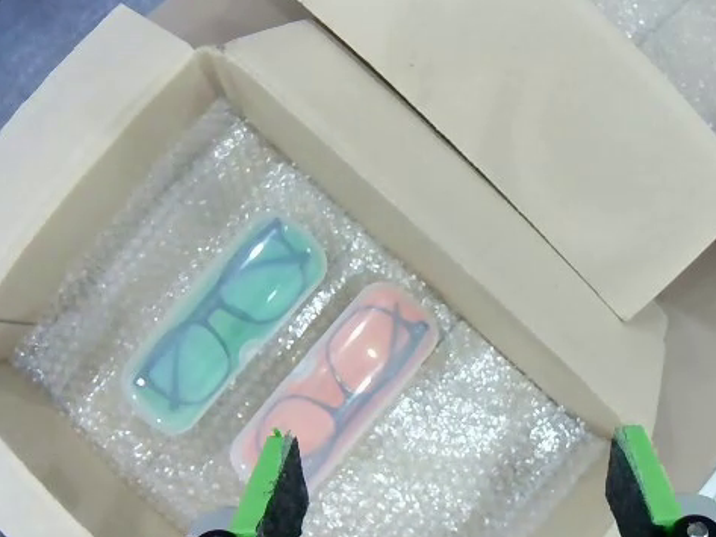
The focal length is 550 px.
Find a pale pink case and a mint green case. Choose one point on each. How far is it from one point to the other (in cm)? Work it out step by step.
Pale pink case: pixel (339, 383), depth ≈ 35.7 cm
Mint green case: pixel (229, 321), depth ≈ 32.6 cm
Offset in the image plane ≈ 7.8 cm
Depth offset = 35.7 - 32.6 = 3.1 cm
Distance = √(offset in the image plane² + depth offset²) = √(7.8² + 3.1²) = 8.4 cm
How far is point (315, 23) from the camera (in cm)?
33.9
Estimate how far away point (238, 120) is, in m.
0.362
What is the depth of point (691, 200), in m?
0.323
